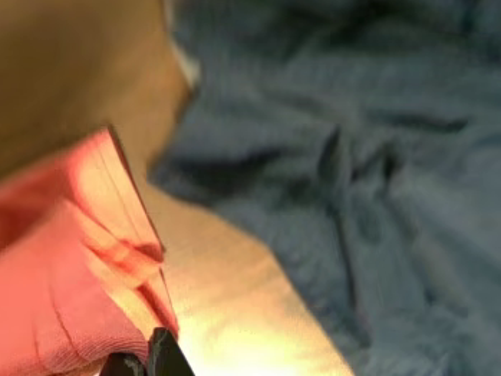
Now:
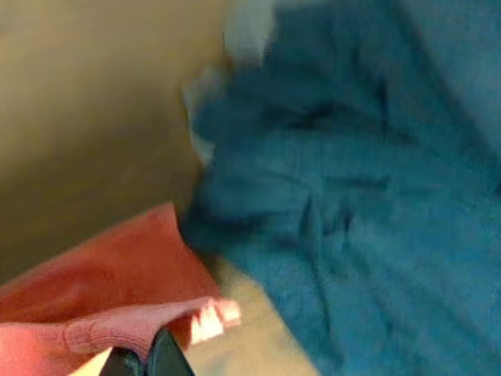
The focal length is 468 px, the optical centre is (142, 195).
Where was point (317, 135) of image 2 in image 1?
[368, 52]
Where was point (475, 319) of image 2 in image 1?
out of view
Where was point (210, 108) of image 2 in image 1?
[199, 3]
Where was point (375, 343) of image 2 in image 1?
[410, 318]
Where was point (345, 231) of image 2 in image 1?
[384, 177]
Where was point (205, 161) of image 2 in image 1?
[192, 78]
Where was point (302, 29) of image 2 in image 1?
out of view
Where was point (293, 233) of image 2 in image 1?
[309, 174]
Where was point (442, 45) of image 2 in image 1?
out of view
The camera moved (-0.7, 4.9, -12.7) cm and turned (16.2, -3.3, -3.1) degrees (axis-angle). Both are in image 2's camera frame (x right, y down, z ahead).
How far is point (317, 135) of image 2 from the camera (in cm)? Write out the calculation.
Match in image 1: (368, 52)
Lens distortion: small
Corrected for the turn = (368, 52) rotated by (-16.2, 3.3, 3.1) degrees = (396, 199)
Shift in x = 396 - 317 = 79 px
Pixels from centre = 396 - 142 = 254 px
Depth = (focal length × move right - pixels from centre × move ahead) / shift = (468 × (-0.7) - 254 × (-12.7)) / 79 = (-327.6 - (-3225.8)) / 79 = 2898.2 / 79 = 36.7 cm
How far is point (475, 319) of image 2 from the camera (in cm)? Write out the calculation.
Match in image 1: out of view, so can't triangulate
Depth by eye ≈ 34.5 cm
